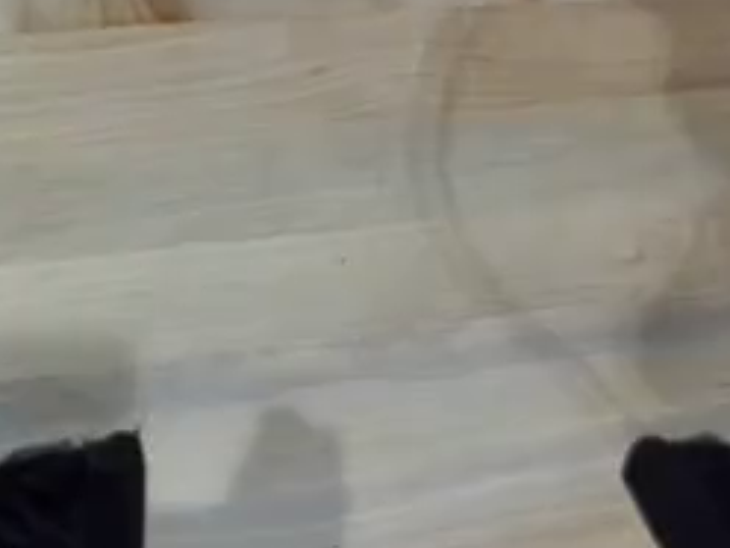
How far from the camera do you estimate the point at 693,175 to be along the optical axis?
1.789 ft

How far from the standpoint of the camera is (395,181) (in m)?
0.483

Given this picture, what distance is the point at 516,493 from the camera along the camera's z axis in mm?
492

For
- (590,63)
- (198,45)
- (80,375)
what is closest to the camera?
(80,375)

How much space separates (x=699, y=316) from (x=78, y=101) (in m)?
0.303

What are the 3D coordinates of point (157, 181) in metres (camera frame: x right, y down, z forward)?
(-0.085, -0.038, 0.438)

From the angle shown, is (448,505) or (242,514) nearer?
(242,514)

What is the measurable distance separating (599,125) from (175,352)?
224mm

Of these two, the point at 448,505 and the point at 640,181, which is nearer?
the point at 448,505

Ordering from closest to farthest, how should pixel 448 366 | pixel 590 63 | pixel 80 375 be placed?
pixel 80 375
pixel 448 366
pixel 590 63

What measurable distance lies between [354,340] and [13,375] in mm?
147

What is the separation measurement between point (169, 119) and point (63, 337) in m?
0.100

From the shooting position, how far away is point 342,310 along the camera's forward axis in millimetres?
467

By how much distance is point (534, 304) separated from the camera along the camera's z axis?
19.87 inches

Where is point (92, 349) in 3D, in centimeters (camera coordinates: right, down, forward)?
(-10.9, 2.9, 42.0)

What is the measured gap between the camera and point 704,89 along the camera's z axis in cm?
55.2

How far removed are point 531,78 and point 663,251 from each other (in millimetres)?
102

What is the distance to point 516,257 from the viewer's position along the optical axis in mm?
503

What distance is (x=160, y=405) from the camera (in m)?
0.429

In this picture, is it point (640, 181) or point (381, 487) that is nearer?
point (381, 487)

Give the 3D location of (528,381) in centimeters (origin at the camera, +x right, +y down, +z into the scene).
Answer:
(7.1, 4.9, 50.0)

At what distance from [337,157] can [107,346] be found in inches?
5.07

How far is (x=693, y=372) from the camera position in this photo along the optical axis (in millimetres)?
536
